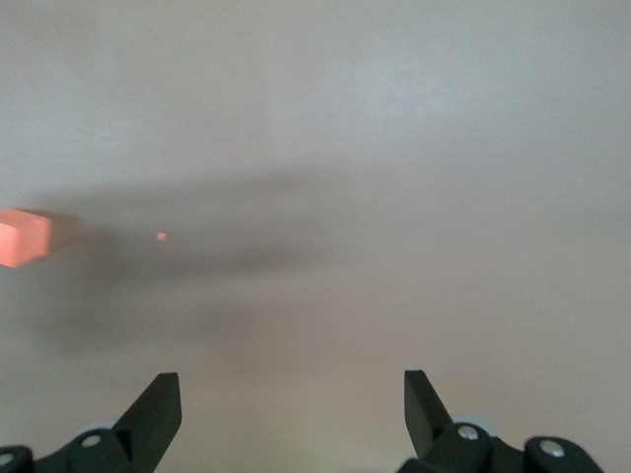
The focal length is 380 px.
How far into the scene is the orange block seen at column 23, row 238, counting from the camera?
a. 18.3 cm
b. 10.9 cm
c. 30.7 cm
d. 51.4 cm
d
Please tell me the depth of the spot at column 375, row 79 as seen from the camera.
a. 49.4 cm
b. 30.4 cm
a
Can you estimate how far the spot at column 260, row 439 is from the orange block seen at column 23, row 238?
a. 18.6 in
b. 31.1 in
a
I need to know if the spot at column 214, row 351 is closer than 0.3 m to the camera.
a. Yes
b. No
b
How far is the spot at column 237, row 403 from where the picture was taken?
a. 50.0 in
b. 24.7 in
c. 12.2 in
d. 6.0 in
b
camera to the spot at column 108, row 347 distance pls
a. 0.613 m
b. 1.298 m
a
